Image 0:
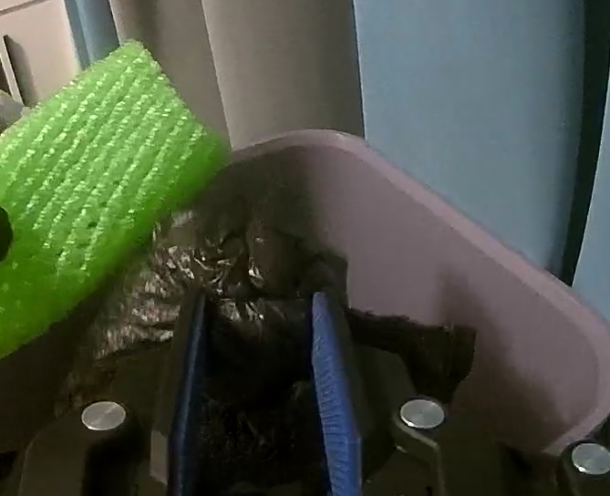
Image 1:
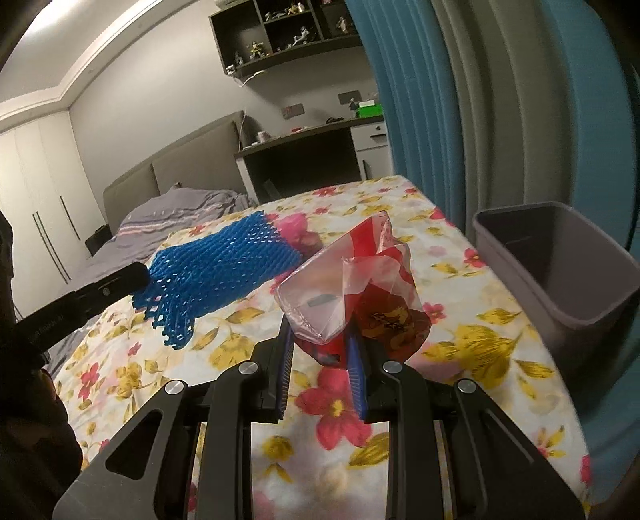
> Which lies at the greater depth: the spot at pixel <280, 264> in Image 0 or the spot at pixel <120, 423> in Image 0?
the spot at pixel <280, 264> in Image 0
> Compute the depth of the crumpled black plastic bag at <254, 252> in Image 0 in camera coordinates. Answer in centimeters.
12.4cm
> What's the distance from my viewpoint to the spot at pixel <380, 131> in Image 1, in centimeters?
124.0cm
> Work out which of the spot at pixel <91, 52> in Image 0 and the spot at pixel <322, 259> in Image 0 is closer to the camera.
the spot at pixel <322, 259> in Image 0
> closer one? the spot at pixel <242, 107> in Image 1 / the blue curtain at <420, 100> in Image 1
the blue curtain at <420, 100> in Image 1
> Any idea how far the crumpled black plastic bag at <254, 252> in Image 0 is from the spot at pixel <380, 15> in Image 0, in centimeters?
17.3cm
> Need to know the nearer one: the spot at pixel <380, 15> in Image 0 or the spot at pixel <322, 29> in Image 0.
the spot at pixel <380, 15> in Image 0
